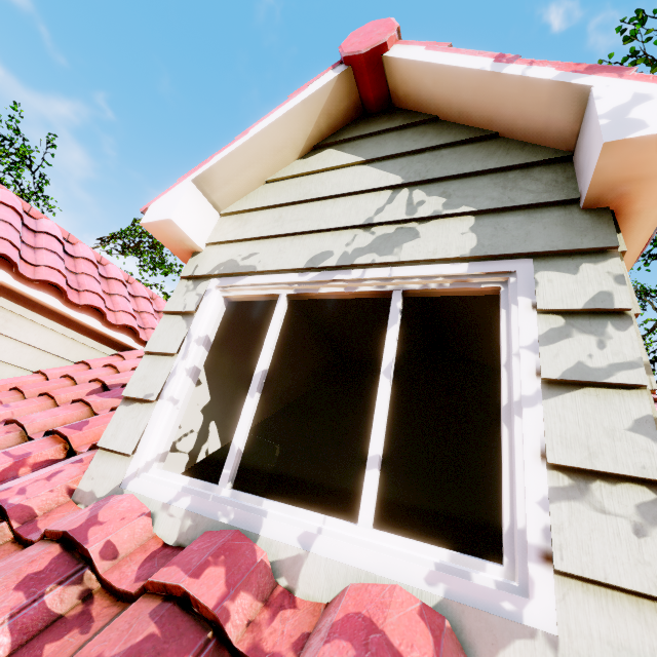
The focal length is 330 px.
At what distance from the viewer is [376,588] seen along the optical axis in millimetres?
905

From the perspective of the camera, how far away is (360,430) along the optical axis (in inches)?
273

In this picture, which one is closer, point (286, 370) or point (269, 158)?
point (269, 158)

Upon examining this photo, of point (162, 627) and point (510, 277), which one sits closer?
point (162, 627)

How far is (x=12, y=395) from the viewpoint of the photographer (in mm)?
2924

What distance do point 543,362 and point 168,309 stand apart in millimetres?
1820

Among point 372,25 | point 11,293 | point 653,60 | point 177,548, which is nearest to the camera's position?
point 177,548

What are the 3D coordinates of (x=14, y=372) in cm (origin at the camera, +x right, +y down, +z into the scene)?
(-339, 47, 355)

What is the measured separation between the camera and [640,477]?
85cm

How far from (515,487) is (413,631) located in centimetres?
46

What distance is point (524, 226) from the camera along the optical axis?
1.31m

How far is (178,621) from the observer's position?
85 centimetres

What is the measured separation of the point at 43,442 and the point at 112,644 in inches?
63.5

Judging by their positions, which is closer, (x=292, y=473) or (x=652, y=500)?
(x=652, y=500)

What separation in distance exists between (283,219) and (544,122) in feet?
4.27

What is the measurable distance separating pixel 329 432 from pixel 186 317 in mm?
6078

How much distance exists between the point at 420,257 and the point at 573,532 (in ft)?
3.39

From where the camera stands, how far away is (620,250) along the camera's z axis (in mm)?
1146

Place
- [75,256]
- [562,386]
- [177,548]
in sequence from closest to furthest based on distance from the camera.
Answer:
[562,386]
[177,548]
[75,256]

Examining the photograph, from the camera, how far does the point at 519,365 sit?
1085mm

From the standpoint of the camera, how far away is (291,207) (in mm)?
1943

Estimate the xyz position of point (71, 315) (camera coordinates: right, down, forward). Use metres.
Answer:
(-3.05, -0.15, 3.89)

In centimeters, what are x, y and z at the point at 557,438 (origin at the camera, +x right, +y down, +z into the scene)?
(66, 32, 94)
